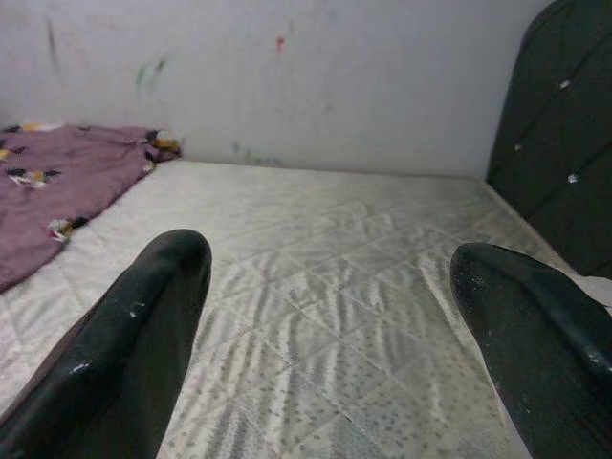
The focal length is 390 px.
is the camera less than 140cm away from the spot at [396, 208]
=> Yes
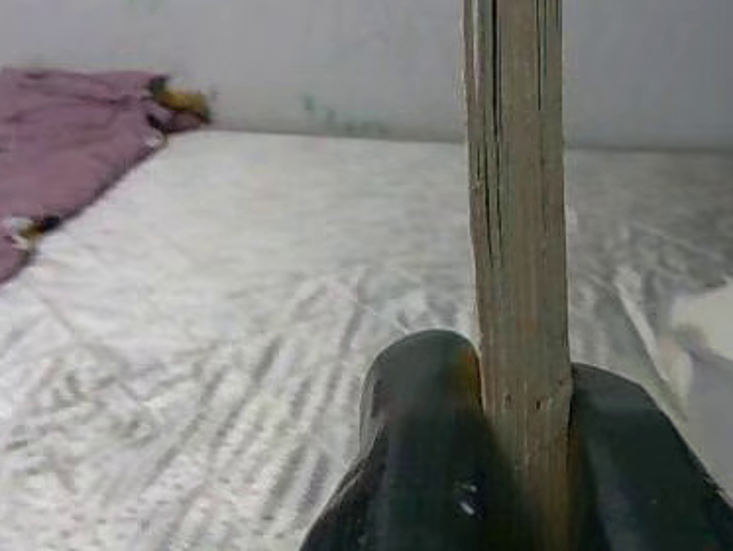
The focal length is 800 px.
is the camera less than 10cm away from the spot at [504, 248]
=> Yes
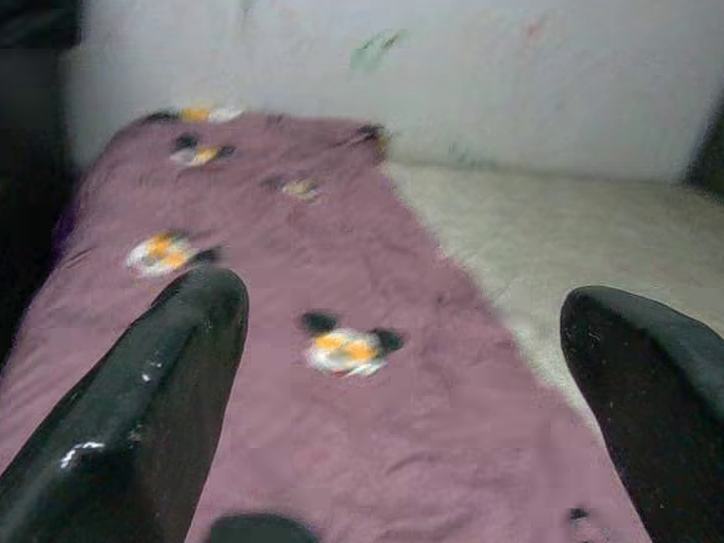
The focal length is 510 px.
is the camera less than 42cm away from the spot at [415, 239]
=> No
